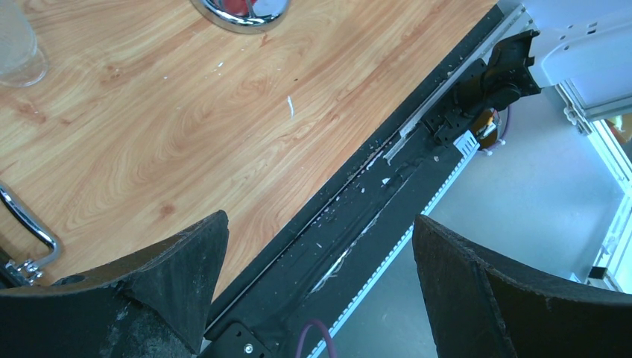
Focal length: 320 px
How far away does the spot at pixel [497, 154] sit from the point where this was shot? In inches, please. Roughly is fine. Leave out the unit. 24
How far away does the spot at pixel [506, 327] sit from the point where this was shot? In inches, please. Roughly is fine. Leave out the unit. 3
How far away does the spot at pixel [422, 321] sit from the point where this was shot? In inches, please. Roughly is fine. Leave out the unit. 19
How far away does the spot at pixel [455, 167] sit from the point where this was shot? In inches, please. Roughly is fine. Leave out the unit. 22
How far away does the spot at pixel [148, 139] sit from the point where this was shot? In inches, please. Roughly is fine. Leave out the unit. 15
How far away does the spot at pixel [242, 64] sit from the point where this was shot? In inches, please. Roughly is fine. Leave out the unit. 17
